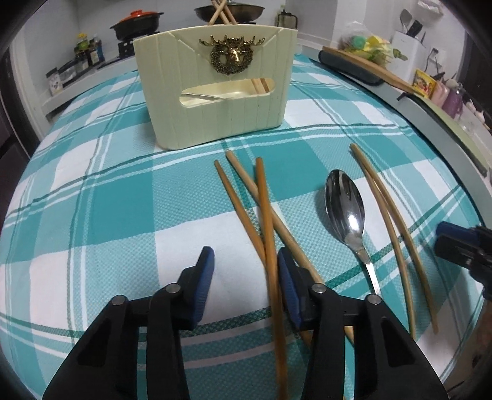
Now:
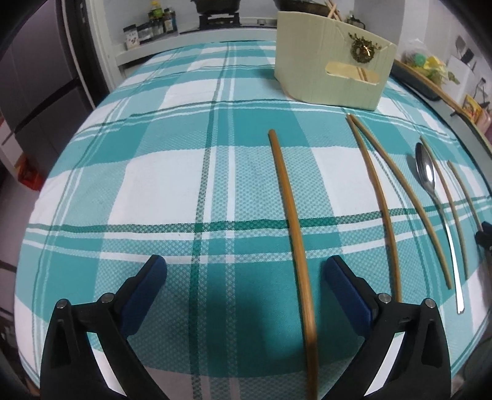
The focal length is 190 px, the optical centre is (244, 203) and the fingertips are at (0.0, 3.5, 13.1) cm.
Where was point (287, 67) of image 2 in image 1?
[150, 107]
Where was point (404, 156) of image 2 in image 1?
[312, 194]
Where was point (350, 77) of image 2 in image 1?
[224, 98]
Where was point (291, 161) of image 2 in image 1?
[129, 260]
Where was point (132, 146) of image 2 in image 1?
[32, 243]
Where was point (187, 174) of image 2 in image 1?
[59, 282]
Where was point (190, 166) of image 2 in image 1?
[60, 271]
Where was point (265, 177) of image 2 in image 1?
[105, 285]
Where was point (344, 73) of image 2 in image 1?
[220, 93]
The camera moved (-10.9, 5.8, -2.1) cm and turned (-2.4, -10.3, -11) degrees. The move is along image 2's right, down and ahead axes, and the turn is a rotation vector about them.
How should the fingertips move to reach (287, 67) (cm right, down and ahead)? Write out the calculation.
Same point in image 1: (150, 107)
Lens distortion: too large to triangulate
Depth by eye ≈ 20.6 cm
Right of the camera ≈ 5.9 cm
Down from the camera ≈ -18.5 cm
From the fingertips = (right, down, depth) - fingertips = (5.9, -18.5, 20.6) - (0.0, 3.5, 13.1) = (5.9, -22.0, 7.5) cm
Would closing now pinch that exact spot? no
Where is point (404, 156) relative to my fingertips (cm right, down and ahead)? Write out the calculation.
Same point in image 1: (312, 194)
Lens distortion: too large to triangulate
Depth by eye ≈ 16.7 cm
Right of the camera ≈ 19.8 cm
Down from the camera ≈ -5.8 cm
From the fingertips = (right, down, depth) - fingertips = (19.8, -5.8, 16.7) - (0.0, 3.5, 13.1) = (19.8, -9.3, 3.6) cm
Would closing now pinch that exact spot? no
